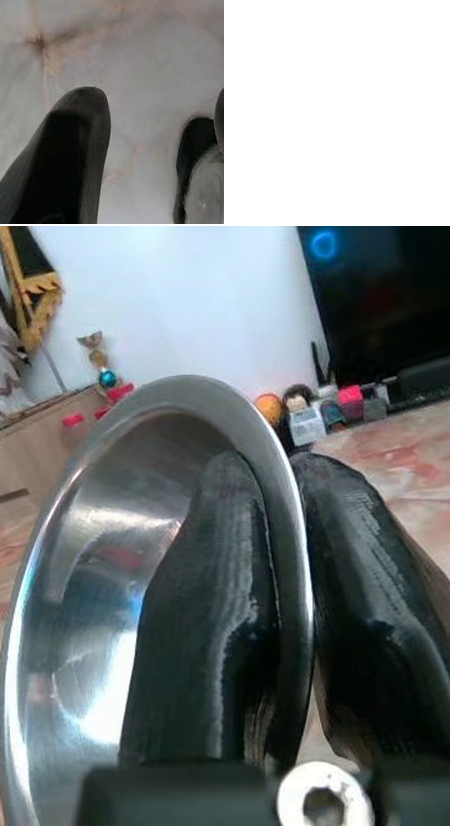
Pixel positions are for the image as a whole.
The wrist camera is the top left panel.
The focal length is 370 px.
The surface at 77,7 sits 69.5 cm from the camera.
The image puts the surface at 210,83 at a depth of 66.2 cm.
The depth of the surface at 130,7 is 68.1 cm.
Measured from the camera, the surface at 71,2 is 69.7 cm away.
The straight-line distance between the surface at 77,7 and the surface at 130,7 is 10.2 cm.
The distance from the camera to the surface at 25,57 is 71.0 cm.
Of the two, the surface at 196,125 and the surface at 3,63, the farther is the surface at 3,63.
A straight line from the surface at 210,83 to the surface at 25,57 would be 35.1 cm long.
